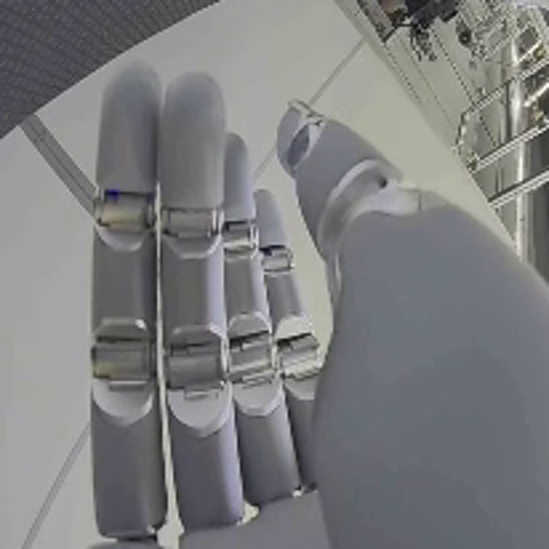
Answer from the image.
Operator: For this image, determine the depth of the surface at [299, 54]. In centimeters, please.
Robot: About 124.9 cm.
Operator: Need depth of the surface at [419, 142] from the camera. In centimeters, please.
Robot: 141.1 cm, roughly.
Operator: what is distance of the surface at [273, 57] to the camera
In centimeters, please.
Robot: The depth is 120.8 cm.
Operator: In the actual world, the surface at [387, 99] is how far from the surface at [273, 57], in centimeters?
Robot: ~50.6 cm
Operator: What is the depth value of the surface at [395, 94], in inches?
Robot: About 54.6 in from the camera.
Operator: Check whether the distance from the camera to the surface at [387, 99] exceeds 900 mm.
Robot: yep
